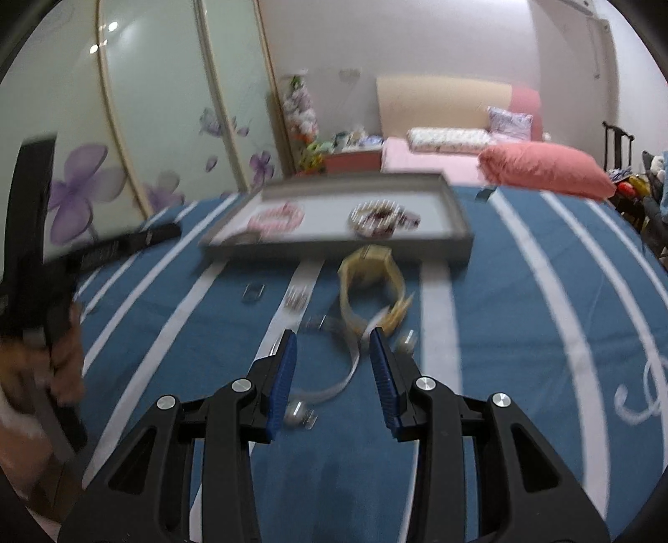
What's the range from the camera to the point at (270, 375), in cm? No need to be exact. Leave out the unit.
8
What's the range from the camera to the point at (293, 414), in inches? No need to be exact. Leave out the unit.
6
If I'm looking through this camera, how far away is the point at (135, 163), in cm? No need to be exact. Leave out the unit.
80
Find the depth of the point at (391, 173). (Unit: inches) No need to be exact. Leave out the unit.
16
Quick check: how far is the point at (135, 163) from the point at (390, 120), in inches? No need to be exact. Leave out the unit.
73
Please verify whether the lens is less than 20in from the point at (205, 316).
Yes.
